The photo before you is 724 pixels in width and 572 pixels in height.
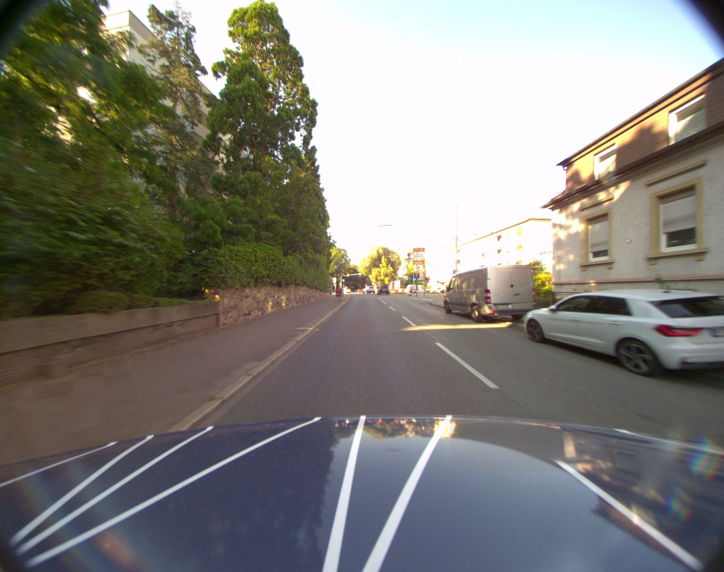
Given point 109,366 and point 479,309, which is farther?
point 479,309

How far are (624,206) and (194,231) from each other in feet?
61.0

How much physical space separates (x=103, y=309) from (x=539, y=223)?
51005 mm

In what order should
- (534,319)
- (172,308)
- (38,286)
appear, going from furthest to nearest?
1. (534,319)
2. (172,308)
3. (38,286)

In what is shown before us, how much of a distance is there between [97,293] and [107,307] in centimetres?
45

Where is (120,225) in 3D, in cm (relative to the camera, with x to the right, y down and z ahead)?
(-438, -114, 458)

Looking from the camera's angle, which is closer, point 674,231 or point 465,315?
point 674,231

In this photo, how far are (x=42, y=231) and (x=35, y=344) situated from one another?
5.54ft

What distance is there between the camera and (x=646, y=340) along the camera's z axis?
419 centimetres

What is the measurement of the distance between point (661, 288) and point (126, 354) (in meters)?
14.4

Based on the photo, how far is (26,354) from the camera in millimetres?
3684

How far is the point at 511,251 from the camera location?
46.4 meters

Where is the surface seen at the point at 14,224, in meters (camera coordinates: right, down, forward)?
(-4.66, -0.86, 3.39)

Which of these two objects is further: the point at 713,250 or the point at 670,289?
the point at 670,289

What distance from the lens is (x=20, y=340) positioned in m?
3.62

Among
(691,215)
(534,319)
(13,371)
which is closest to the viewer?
(13,371)

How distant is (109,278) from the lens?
15.6 ft

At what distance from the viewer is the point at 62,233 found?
4130 mm

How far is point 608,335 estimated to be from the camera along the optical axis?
486cm

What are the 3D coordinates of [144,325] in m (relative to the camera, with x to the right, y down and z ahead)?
(-4.86, 0.82, 5.66)

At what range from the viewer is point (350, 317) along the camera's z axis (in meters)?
13.4

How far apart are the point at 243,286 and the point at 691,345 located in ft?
37.6

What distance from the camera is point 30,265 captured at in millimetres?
3710
